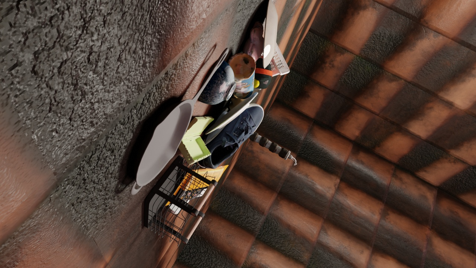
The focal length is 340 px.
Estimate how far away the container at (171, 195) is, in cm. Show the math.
Edge pixels: (197, 172), (158, 234)
Physical size ≈ 20.3 cm
Size in pixels = sqrt((197 - 158)^2 + (234 - 172)^2) = 73 px
Depth = focal length * physical size / size in pixels = 340 * 20.3 / 73 = 94.5 cm
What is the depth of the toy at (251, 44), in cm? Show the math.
Edge pixels: (261, 23), (248, 54)
Physical size ≈ 9.4 cm
Size in pixels = sqrt((261 - 248)^2 + (54 - 23)^2) = 34 px
Depth = focal length * physical size / size in pixels = 340 * 9.4 / 34 = 94.0 cm
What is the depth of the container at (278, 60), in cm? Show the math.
Edge pixels: (276, 43), (280, 75)
Physical size ≈ 11.2 cm
Size in pixels = sqrt((280 - 276)^2 + (75 - 43)^2) = 32 px
Depth = focal length * physical size / size in pixels = 340 * 11.2 / 32 = 119.0 cm
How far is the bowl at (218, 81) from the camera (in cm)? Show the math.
Edge pixels: (228, 64), (203, 103)
Physical size ≈ 11.1 cm
Size in pixels = sqrt((228 - 203)^2 + (103 - 64)^2) = 46 px
Depth = focal length * physical size / size in pixels = 340 * 11.1 / 46 = 82.0 cm
